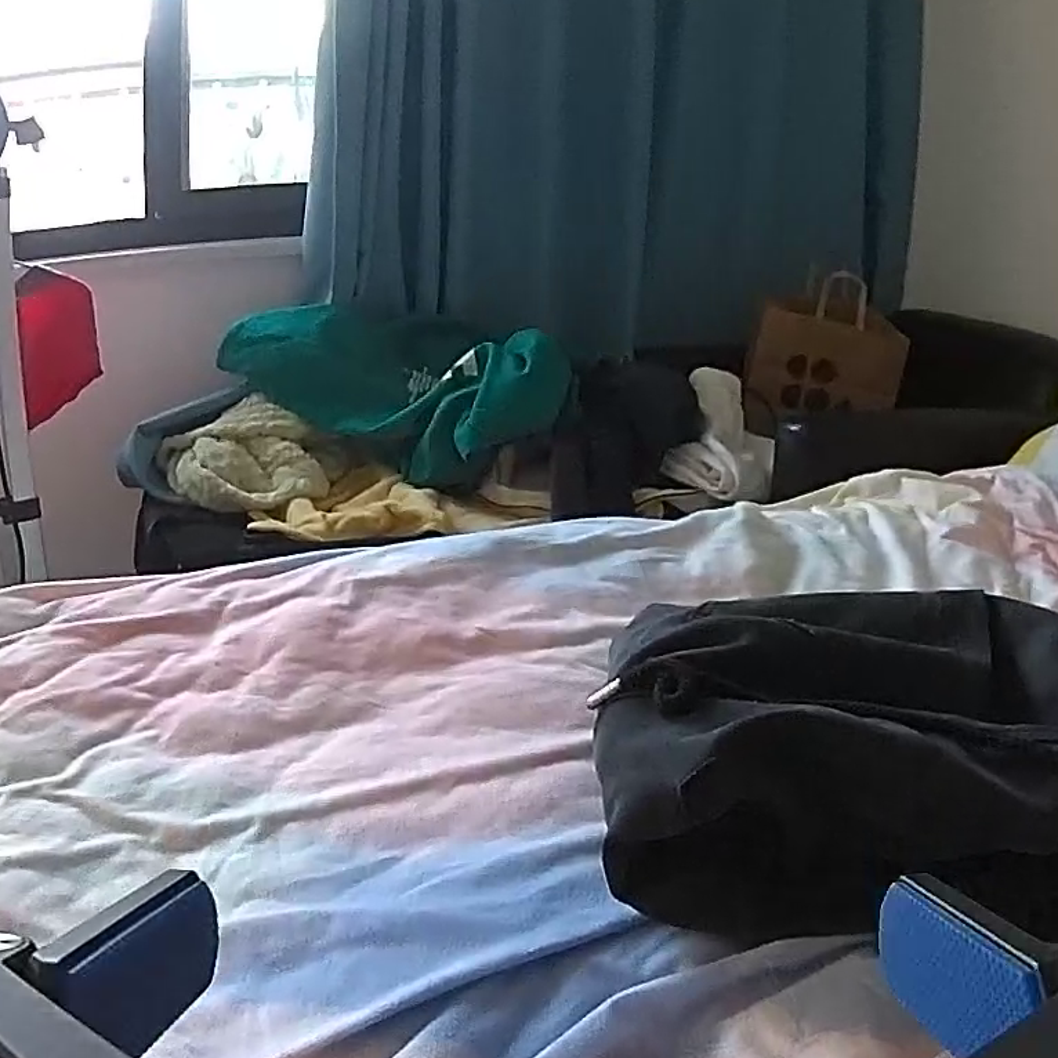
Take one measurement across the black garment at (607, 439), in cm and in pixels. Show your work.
Actual size ≈ 21.9 cm
Edges: (555, 439), (691, 439)
Size in the image = 691 − 555 = 136 px
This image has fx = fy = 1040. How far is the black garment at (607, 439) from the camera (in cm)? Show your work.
Depth = focal length × actual size / size in the image = 1040 × 21.9 / 136 = 167.5 cm
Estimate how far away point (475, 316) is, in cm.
183.1
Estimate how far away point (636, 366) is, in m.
1.686
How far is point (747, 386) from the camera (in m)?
1.843
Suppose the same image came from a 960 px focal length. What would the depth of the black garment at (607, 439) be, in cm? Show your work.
Depth = focal length × actual size / size in the image = 960 × 21.9 / 136 = 154.6 cm
